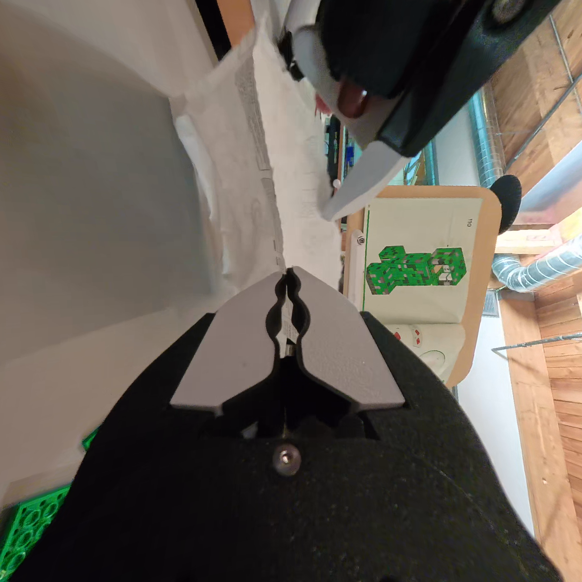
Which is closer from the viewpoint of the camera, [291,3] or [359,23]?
[359,23]

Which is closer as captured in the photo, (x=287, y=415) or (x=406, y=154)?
(x=406, y=154)

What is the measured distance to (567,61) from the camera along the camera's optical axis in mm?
3081

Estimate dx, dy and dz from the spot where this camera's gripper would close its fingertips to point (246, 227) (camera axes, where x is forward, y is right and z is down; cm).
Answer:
(2.4, -2.9, -3.4)

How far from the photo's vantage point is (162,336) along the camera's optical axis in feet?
0.674

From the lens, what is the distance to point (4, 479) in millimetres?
112

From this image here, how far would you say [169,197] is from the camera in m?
0.205

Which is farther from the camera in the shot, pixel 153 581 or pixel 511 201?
pixel 511 201

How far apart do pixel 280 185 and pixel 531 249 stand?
3466 millimetres

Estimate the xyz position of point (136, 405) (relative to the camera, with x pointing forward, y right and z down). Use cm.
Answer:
(6.4, -4.0, 3.0)

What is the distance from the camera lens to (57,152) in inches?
4.93

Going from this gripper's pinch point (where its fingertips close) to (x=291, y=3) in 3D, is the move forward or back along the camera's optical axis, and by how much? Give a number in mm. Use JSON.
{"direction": "forward", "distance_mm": 142}

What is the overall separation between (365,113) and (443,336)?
38.4 centimetres

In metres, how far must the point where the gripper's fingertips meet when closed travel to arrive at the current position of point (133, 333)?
0.124

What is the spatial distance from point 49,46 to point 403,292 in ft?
1.358

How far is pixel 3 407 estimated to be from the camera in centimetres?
11.0

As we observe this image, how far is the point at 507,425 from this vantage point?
3.084 meters

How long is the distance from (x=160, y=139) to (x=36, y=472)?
0.223 meters

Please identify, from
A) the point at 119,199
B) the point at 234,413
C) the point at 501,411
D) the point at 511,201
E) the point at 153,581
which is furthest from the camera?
the point at 501,411

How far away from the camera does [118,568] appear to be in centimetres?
3.8

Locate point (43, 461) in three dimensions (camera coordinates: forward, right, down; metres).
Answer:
(0.126, -0.128, 0.088)

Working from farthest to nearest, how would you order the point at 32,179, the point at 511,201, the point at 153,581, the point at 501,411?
the point at 501,411
the point at 511,201
the point at 32,179
the point at 153,581

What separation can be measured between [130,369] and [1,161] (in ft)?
0.436

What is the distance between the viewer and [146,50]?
0.174 meters

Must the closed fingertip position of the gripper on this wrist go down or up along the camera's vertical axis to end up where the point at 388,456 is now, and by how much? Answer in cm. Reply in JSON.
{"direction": "down", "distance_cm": 4.4}

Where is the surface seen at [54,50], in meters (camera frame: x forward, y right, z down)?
(0.122, -0.118, -0.120)

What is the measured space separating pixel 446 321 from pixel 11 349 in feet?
1.587
